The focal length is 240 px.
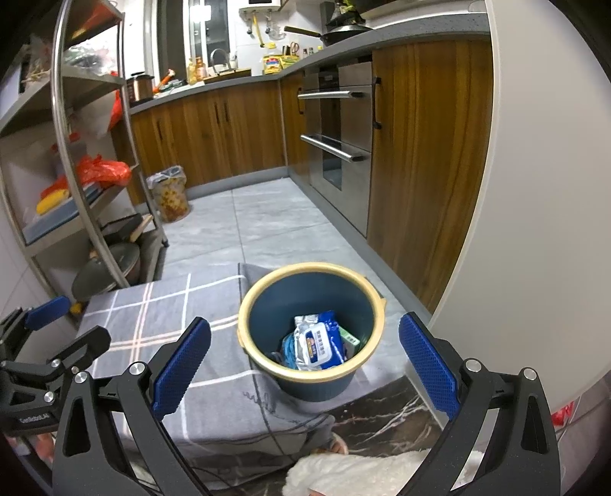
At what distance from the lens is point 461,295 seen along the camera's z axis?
12.42 inches

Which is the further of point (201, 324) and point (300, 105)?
point (300, 105)

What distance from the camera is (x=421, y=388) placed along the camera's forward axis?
467 mm

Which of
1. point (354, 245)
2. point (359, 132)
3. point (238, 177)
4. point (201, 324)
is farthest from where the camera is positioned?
point (238, 177)

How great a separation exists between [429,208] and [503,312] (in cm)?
31.1

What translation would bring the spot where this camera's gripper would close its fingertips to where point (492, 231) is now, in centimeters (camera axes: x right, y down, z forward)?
(24.4, -6.3, 11.0)

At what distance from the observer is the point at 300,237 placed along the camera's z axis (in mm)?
1063

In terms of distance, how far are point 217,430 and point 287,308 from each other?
12.59 inches

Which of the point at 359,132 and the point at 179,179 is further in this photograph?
the point at 179,179

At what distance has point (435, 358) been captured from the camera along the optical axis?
0.073 meters

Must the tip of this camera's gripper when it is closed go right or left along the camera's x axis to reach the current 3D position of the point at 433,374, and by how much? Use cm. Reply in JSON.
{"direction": "right", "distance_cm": 4.8}

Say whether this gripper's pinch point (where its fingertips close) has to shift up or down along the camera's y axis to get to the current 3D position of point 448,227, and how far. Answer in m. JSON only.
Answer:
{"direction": "up", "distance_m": 0.090}

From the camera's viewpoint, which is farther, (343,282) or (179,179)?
(179,179)

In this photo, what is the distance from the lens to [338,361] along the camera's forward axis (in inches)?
17.27

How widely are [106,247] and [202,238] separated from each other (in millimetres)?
651

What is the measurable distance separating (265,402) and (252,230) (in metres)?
0.926

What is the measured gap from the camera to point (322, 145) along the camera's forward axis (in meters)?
0.852

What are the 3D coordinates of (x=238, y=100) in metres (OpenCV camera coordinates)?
(-0.446, -0.989, 1.262)

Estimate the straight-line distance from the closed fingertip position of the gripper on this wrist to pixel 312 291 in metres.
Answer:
0.400

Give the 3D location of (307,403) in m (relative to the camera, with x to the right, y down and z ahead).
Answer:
(0.004, 0.366, 0.485)

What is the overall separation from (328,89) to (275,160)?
0.923 m

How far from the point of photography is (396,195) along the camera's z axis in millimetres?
593

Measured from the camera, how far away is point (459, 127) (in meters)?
0.326

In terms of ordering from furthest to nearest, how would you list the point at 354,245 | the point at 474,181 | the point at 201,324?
the point at 354,245 > the point at 474,181 > the point at 201,324

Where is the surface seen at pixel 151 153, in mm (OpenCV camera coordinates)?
(-1048, -667, 1237)

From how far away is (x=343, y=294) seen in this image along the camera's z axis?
0.502 meters

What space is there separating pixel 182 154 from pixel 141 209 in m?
0.531
